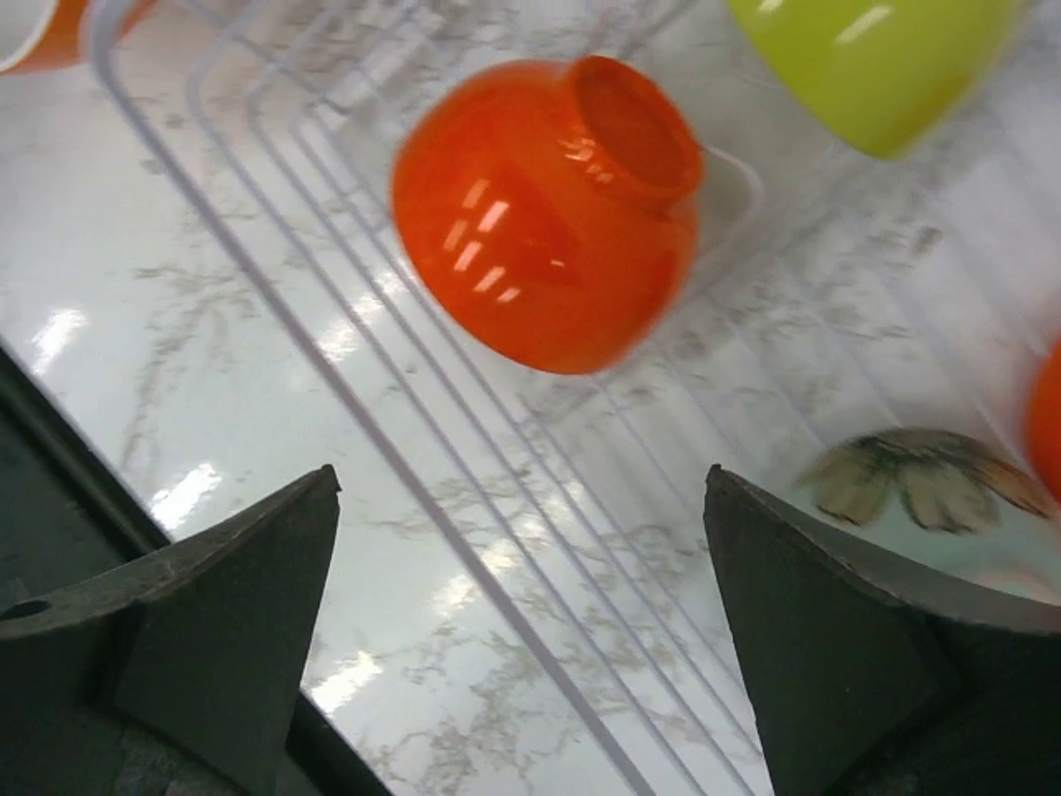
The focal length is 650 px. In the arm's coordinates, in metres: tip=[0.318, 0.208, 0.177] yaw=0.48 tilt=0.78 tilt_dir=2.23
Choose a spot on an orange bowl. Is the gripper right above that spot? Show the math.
Orange bowl: pixel (542, 189)
Spot straight below the gripper: (580, 409)
Gap right in the image ≈ -0.002 m
Gap up in the image ≈ 0.077 m
Image right, in the arm's axes = (cos(yaw), sin(yaw)) = (cos(0.48), sin(0.48)) = (0.887, 0.462)
Image up, in the arm's axes = (-sin(yaw), cos(yaw)) = (-0.462, 0.887)
Move = gap right × image right + gap up × image up = -0.002 × (0.887, 0.462) + 0.077 × (-0.462, 0.887) = (-0.037, 0.067) m
New position = tip + move = (0.318, 0.208) + (-0.037, 0.067) = (0.281, 0.275) m
Distance to move = √((-0.037)² + 0.067²) = 0.077 m
Lined up (within 0.02 m)? 0.077 ≥ 0.02, so no
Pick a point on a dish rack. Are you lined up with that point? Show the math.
Dish rack: pixel (864, 294)
Spot straight below the gripper: (580, 409)
Gap right in the image ≈ 0.123 m
Gap up in the image ≈ 0.052 m
Image right, in the arm's axes = (cos(yaw), sin(yaw)) = (cos(0.48), sin(0.48)) = (0.887, 0.462)
Image up, in the arm's axes = (-sin(yaw), cos(yaw)) = (-0.462, 0.887)
Move = gap right × image right + gap up × image up = 0.123 × (0.887, 0.462) + 0.052 × (-0.462, 0.887) = (0.085, 0.103) m
New position = tip + move = (0.318, 0.208) + (0.085, 0.103) = (0.403, 0.311) m
Distance to move = √(0.085² + 0.103²) = 0.134 m
Lined up (within 0.02 m)? 0.134 ≥ 0.02, so no
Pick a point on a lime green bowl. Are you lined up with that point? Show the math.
Lime green bowl: pixel (879, 67)
Spot straight below the gripper: (580, 409)
Gap right in the image ≈ 0.091 m
Gap up in the image ≈ 0.107 m
Image right, in the arm's axes = (cos(yaw), sin(yaw)) = (cos(0.48), sin(0.48)) = (0.887, 0.462)
Image up, in the arm's axes = (-sin(yaw), cos(yaw)) = (-0.462, 0.887)
Move = gap right × image right + gap up × image up = 0.091 × (0.887, 0.462) + 0.107 × (-0.462, 0.887) = (0.031, 0.137) m
New position = tip + move = (0.318, 0.208) + (0.031, 0.137) = (0.349, 0.345) m
Distance to move = √(0.031² + 0.137²) = 0.140 m
Lined up (within 0.02 m)? 0.140 ≥ 0.02, so no
